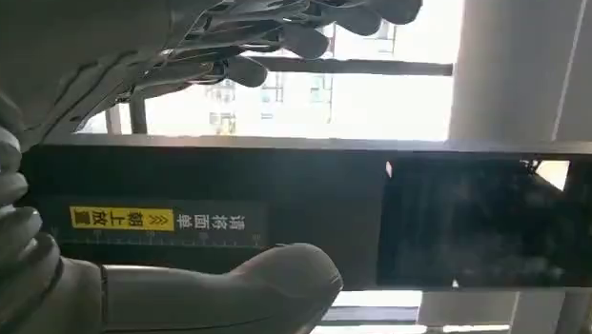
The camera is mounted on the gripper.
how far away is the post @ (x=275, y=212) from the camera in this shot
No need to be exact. 35 centimeters
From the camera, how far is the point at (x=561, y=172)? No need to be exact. 36 centimeters
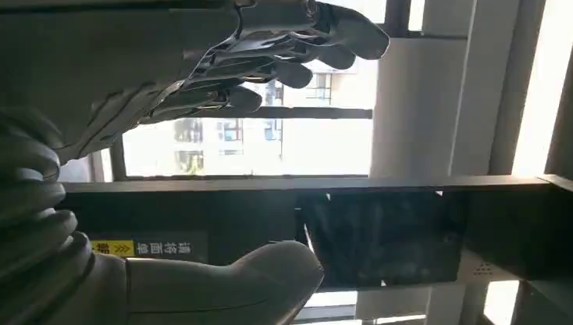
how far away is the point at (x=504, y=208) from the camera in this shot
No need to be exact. 42 centimeters
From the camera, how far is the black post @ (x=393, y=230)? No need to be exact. 40 centimeters
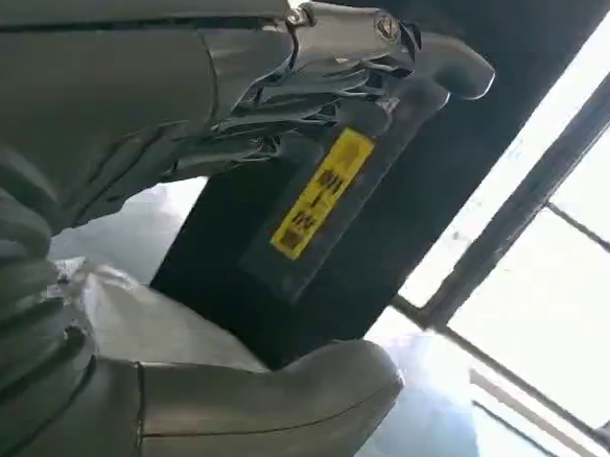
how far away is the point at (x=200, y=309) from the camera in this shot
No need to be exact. 30 centimeters
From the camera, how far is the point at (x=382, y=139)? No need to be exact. 24 centimeters
